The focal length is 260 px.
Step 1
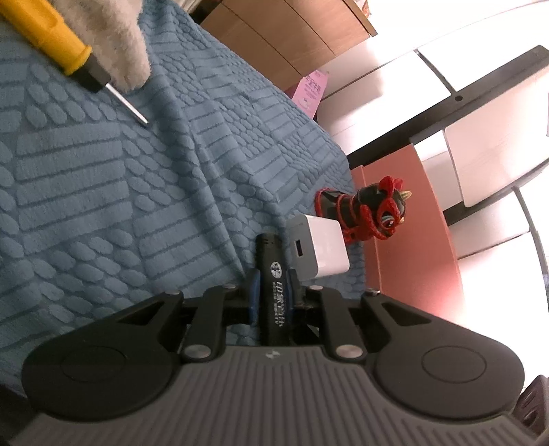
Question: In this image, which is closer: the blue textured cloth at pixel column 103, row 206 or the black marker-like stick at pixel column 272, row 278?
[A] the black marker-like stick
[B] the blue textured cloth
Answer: B

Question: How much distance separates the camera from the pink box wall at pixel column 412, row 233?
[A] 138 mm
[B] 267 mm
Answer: B

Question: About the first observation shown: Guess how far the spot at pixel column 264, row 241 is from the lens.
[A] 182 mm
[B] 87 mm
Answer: A

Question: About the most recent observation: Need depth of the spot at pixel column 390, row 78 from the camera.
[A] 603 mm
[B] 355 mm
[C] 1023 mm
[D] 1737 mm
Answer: C

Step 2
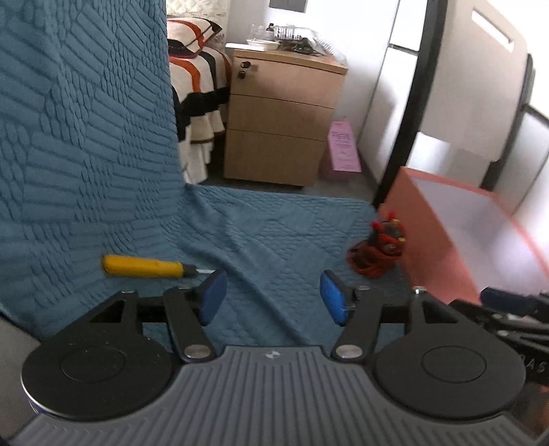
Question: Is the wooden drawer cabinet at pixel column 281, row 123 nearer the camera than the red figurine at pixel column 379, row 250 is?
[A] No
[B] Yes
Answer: A

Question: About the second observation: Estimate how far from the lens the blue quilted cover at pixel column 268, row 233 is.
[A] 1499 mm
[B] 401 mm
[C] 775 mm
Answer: B

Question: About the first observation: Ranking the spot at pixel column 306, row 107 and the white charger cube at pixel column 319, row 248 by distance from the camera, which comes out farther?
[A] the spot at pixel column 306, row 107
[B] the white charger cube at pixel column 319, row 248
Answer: A

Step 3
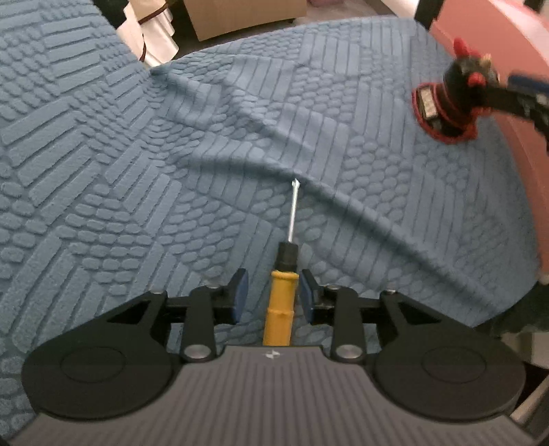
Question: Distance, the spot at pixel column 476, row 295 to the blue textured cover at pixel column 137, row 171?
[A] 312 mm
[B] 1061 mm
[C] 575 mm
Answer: A

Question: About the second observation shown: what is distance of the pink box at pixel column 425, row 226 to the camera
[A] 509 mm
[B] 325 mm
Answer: B

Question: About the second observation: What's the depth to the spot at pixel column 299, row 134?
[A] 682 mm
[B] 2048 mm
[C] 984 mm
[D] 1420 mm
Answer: C

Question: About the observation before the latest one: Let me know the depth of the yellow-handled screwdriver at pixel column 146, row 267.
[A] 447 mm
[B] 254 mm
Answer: B

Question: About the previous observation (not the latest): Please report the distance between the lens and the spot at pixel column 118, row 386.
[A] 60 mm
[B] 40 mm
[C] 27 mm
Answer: B

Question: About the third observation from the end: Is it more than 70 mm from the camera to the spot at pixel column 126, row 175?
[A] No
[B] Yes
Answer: B

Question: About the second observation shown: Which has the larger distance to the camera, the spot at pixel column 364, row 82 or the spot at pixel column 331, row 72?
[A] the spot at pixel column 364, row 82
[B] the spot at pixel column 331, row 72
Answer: A

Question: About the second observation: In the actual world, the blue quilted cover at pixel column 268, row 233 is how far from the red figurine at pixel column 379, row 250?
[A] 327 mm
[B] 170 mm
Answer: B

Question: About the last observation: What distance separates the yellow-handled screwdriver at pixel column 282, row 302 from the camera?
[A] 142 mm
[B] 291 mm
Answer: A

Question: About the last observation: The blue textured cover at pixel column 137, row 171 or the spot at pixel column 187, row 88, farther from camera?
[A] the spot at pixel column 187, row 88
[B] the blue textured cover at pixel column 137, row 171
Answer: A

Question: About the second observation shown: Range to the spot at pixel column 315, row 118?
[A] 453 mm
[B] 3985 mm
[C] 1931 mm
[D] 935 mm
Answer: D

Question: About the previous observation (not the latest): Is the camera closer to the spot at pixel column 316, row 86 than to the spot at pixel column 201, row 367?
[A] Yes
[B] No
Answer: B

